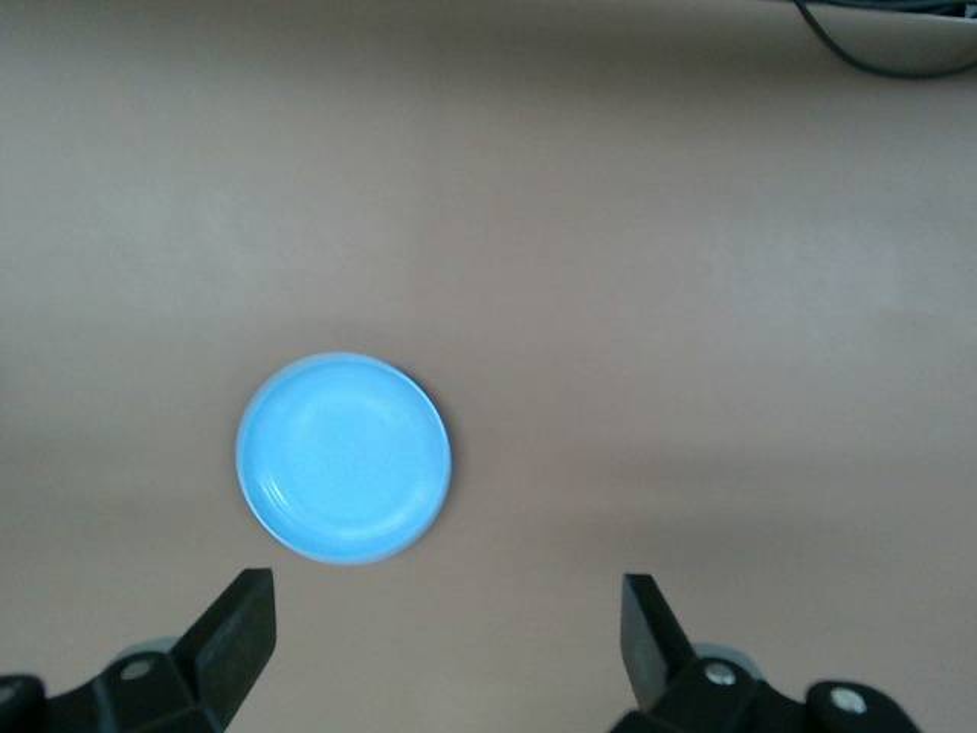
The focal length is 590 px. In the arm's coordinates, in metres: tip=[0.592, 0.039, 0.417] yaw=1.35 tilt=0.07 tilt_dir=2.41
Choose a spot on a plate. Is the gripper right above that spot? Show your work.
Plate: pixel (344, 451)
Where the gripper would land: (462, 408)
Error right in the image ≈ -0.115 m
Error up in the image ≈ -0.040 m
Image right, in the arm's axes = (cos(yaw), sin(yaw)) = (cos(1.35), sin(1.35)) = (0.219, 0.976)
Image up, in the arm's axes = (-sin(yaw), cos(yaw)) = (-0.976, 0.219)
Move = error right × image right + error up × image up = -0.115 × (0.219, 0.976) + (-0.040) × (-0.976, 0.219) = (0.014, -0.121) m
New position = tip + move = (0.592, 0.039) + (0.014, -0.121) = (0.606, -0.082) m
Length of the move = √(0.014² + (-0.121)²) = 0.122 m
Lined up (within 0.02 m)? 0.122 ≥ 0.02, so no
